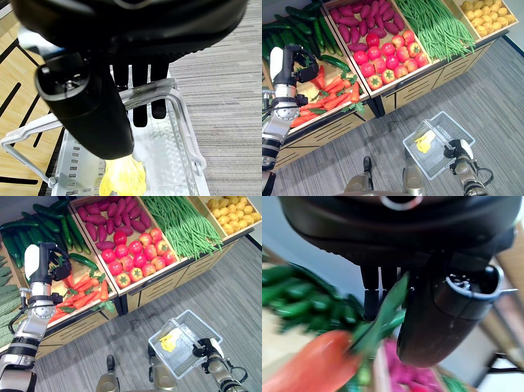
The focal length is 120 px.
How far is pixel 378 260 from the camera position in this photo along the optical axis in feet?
0.225

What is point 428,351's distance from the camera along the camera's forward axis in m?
0.076

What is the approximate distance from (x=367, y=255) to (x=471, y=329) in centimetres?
6.3

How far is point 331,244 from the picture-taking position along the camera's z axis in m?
0.054

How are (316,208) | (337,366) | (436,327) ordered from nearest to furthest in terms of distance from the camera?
(316,208) → (436,327) → (337,366)

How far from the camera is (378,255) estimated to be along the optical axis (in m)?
0.062

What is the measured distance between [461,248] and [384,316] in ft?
0.213

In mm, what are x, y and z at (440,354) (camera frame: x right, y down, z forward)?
(24, 34, 75)

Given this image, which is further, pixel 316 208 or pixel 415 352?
pixel 415 352

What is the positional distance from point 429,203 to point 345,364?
0.426 ft

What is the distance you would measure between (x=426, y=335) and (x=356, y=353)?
0.076 meters

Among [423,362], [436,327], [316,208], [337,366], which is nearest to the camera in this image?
[316,208]

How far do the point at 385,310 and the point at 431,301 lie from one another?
0.046m

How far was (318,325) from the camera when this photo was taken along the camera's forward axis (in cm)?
33.3

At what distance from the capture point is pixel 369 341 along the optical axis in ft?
0.328

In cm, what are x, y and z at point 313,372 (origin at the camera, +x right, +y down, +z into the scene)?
(-7.1, 6.0, 10.1)

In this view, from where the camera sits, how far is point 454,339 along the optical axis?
0.216 ft

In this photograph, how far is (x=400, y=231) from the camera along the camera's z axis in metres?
0.046

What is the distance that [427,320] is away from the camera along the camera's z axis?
0.206 ft

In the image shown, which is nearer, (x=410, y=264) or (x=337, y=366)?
(x=410, y=264)

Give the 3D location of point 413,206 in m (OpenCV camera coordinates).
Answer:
(0.004, -0.029, 0.039)

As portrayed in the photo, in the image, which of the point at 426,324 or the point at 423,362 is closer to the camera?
the point at 426,324

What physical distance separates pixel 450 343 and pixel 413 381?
431 mm
